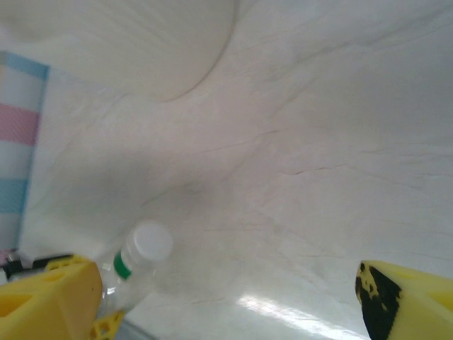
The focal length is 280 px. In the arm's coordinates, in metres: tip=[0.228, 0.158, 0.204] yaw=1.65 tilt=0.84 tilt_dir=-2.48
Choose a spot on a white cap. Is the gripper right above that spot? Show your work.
White cap: at (145, 239)
Spot straight below the gripper: (338, 245)
Gap right in the picture ~ -0.144 m
Gap up in the picture ~ 0.008 m
Picture right, in the arm's axes = (cos(yaw), sin(yaw)) = (cos(1.65), sin(1.65)) = (-0.079, 0.997)
Picture up, in the arm's axes = (-sin(yaw), cos(yaw)) = (-0.997, -0.079)
Move = gap right * picture right + gap up * picture up = -0.144 * (-0.079, 0.997) + 0.008 * (-0.997, -0.079) = (0.003, -0.144) m
New position = tip + move = (0.228, 0.158) + (0.003, -0.144) = (0.231, 0.014) m
Length of the move = sqrt(0.003**2 + (-0.144)**2) = 0.144 m
Lined up (within 0.02 m)? 0.144 >= 0.02, so no
